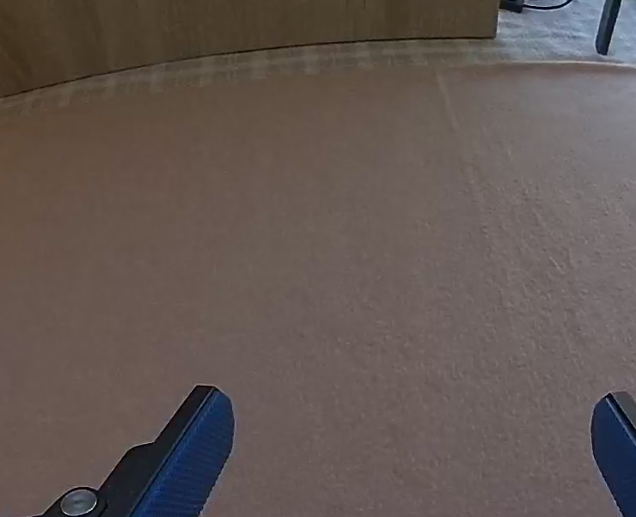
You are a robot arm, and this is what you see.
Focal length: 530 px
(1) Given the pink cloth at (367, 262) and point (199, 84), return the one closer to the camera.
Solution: That's the pink cloth at (367, 262).
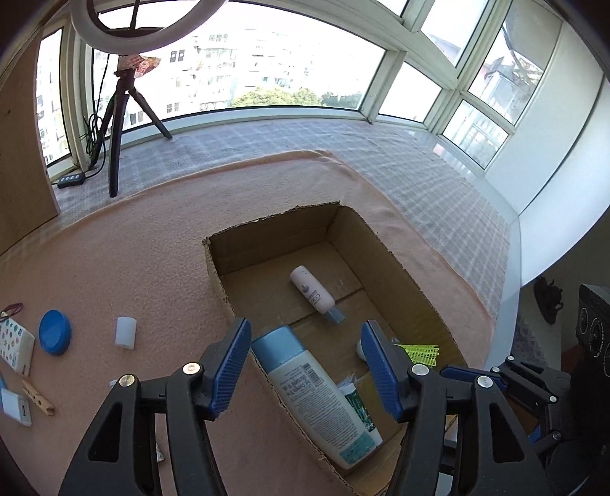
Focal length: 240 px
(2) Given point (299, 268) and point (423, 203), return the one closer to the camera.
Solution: That's point (299, 268).
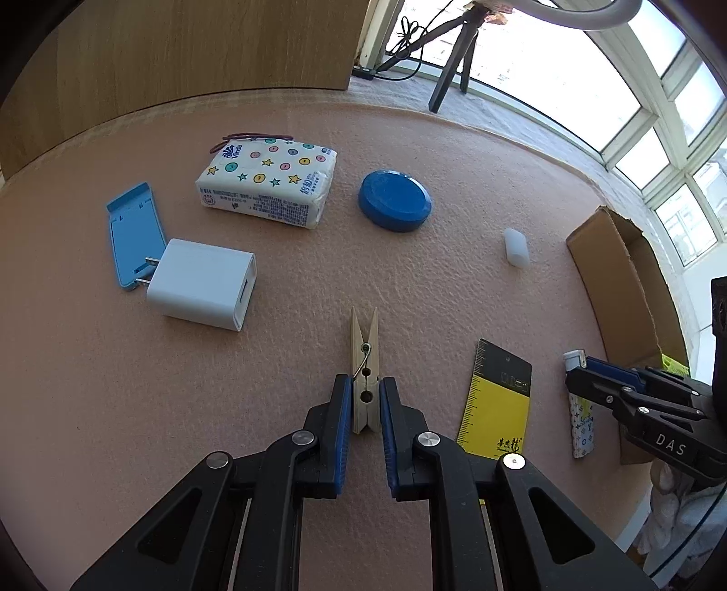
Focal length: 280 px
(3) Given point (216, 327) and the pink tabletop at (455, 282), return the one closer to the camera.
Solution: That's point (216, 327).
